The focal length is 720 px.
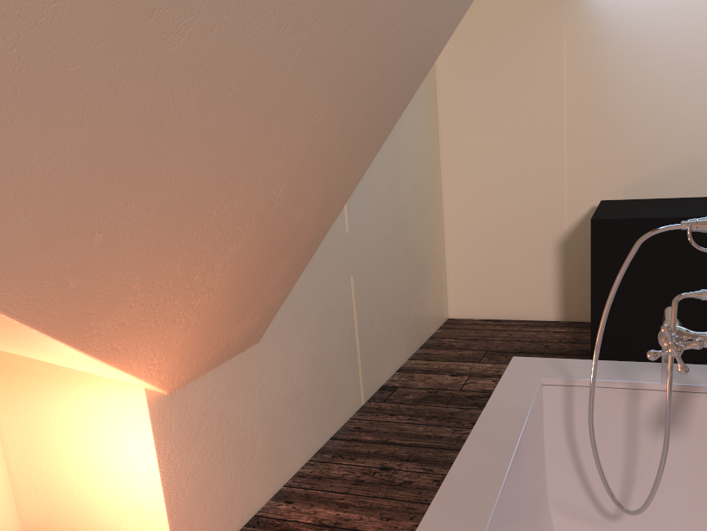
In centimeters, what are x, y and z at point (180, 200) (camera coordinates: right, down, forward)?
(-30, -11, 125)

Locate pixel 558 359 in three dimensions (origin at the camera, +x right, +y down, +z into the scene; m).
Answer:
(0.47, 0.22, 1.66)

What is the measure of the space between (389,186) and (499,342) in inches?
45.4

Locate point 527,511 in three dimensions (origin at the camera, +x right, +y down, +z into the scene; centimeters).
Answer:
(32, 46, 132)

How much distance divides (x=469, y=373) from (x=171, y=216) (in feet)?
8.44

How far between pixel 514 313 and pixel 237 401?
2654 millimetres

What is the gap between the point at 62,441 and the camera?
78.5 inches

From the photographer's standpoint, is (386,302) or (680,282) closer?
(680,282)

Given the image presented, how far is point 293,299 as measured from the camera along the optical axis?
261cm

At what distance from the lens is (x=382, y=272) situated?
3503mm

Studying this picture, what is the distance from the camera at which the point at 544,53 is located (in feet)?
13.6

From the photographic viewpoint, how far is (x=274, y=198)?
162 cm

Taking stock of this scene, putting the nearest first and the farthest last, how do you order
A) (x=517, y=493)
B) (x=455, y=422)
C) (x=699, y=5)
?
(x=517, y=493)
(x=455, y=422)
(x=699, y=5)

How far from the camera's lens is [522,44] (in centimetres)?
419

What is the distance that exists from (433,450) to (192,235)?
168 centimetres

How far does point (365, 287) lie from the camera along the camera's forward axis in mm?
3287

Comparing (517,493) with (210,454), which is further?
(210,454)

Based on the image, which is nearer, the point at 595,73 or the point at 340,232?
the point at 340,232

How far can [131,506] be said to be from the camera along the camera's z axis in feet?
6.45

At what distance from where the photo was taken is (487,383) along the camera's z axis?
343cm

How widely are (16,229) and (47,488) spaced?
1.41 meters

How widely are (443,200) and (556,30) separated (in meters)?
1.15

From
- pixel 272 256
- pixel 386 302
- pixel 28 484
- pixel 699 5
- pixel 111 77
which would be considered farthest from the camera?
pixel 699 5
